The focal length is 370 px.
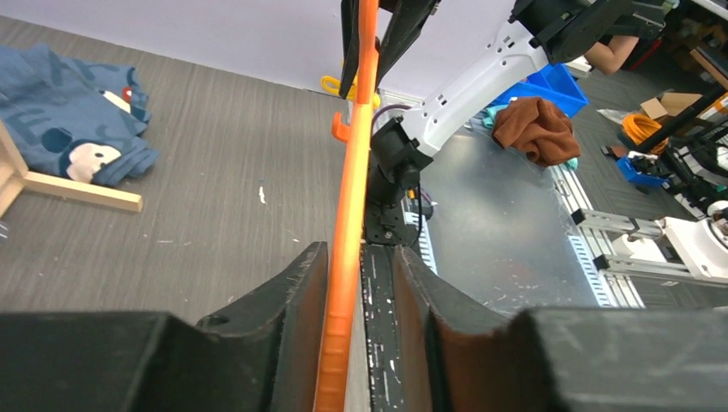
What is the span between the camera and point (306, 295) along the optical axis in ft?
0.31

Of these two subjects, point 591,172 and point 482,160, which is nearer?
point 482,160

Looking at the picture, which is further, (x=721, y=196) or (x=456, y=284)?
(x=721, y=196)

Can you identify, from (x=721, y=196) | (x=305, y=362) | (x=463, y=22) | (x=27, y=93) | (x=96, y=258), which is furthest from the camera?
(x=721, y=196)

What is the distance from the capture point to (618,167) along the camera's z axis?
2749 millimetres

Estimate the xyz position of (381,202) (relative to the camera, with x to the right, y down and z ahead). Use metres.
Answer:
(0.030, -0.009, 0.615)

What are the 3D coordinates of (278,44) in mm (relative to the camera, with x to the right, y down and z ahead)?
(-168, -324, 729)

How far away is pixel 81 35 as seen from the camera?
627 millimetres

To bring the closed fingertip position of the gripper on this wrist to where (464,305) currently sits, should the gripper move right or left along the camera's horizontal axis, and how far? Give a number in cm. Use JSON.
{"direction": "right", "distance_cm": 2.6}

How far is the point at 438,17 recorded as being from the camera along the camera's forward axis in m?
0.71

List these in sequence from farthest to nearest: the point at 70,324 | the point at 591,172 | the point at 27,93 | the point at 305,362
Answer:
the point at 591,172 → the point at 27,93 → the point at 305,362 → the point at 70,324

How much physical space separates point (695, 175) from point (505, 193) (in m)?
3.30

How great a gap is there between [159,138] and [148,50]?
224mm

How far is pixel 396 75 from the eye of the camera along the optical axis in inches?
32.23

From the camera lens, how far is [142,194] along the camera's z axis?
501 millimetres

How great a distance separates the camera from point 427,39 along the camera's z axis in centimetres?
75.3

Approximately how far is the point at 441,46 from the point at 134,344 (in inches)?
32.79

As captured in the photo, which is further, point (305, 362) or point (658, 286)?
point (658, 286)

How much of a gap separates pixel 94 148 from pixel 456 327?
554 mm

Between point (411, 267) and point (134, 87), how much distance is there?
2.091 feet

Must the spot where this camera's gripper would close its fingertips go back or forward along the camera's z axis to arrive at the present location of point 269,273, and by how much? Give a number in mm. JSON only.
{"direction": "forward", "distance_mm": 351}

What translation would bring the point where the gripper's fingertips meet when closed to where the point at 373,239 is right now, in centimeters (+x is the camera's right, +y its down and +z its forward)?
(1.7, 3.0, 43.4)

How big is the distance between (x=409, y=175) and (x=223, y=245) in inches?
10.82

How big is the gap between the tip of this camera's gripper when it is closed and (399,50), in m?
0.16

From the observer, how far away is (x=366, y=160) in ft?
0.53

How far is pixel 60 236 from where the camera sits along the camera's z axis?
1.428 ft

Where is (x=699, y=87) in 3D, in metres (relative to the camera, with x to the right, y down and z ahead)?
(4.111, -1.475, 4.502)
